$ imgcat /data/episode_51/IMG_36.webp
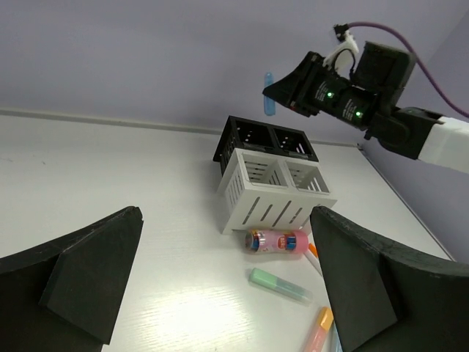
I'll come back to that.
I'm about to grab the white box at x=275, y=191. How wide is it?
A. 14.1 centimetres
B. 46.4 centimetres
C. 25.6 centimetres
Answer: A. 14.1 centimetres
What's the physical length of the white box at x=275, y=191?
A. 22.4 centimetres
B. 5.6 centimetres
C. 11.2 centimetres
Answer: A. 22.4 centimetres
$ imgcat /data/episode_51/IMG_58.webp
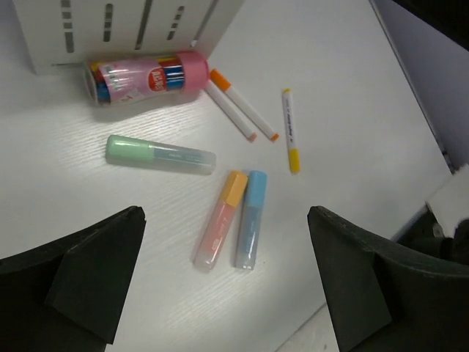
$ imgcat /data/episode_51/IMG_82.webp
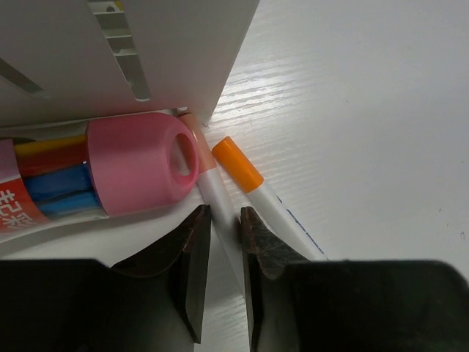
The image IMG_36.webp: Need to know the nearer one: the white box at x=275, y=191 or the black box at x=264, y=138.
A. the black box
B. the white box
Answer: B. the white box
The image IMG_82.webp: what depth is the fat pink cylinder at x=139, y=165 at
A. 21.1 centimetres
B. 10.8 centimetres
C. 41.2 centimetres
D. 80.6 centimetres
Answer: B. 10.8 centimetres
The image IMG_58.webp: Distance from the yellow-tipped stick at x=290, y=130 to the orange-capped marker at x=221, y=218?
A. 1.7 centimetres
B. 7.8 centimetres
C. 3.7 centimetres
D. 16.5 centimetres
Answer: D. 16.5 centimetres
